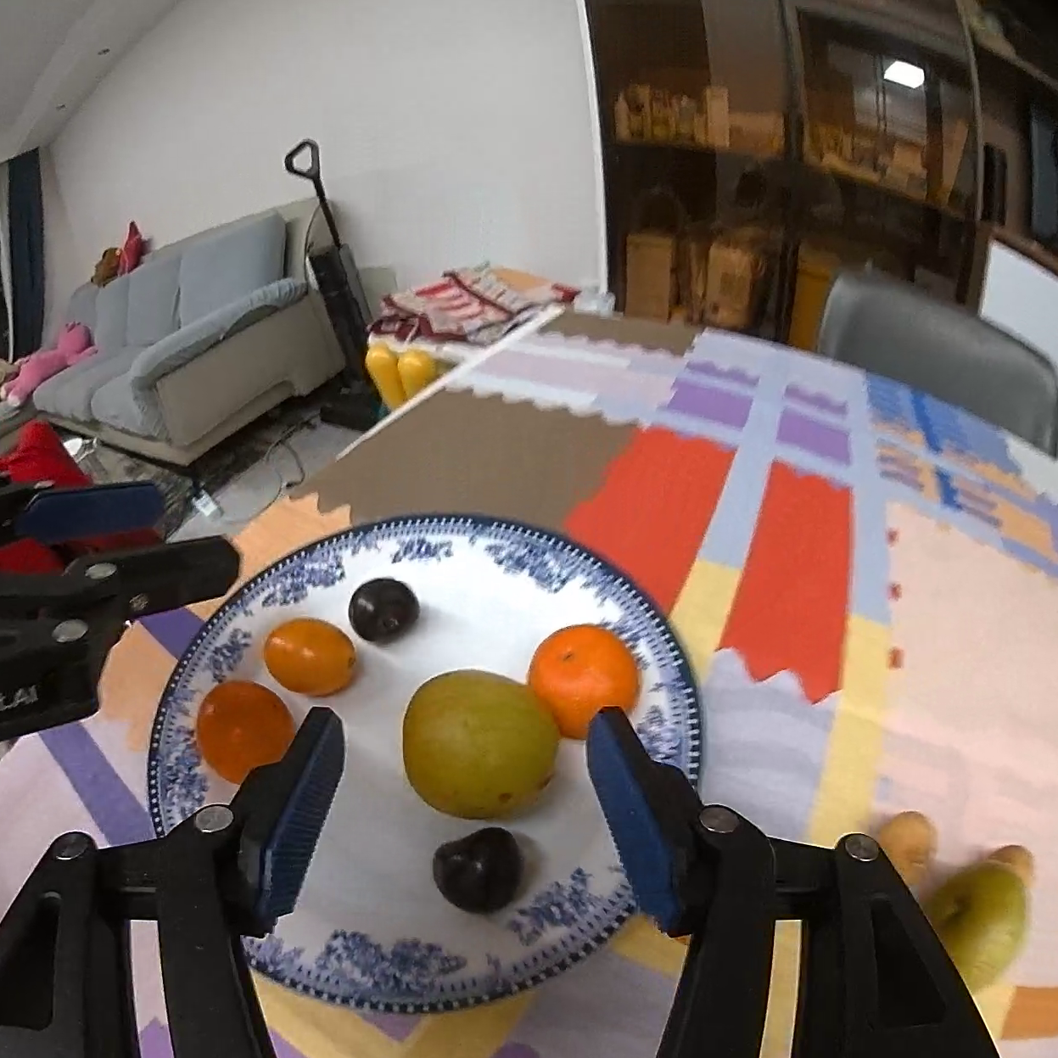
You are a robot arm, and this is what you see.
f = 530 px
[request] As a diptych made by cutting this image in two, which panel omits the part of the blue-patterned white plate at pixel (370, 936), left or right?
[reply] right
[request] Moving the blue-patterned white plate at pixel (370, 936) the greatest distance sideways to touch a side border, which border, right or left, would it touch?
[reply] right
